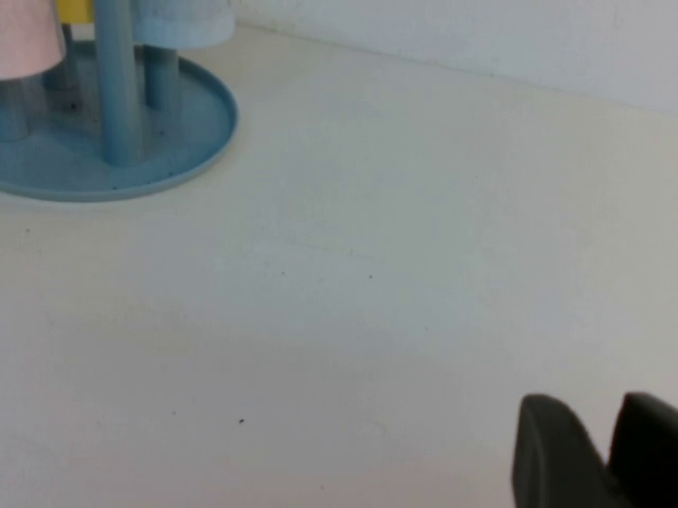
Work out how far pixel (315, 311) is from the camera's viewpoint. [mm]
306mm
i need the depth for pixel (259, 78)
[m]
0.451m
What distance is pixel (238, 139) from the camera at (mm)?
394mm
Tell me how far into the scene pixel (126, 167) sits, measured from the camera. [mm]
364mm
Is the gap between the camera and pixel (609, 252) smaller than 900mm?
yep
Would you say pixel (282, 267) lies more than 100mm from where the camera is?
yep
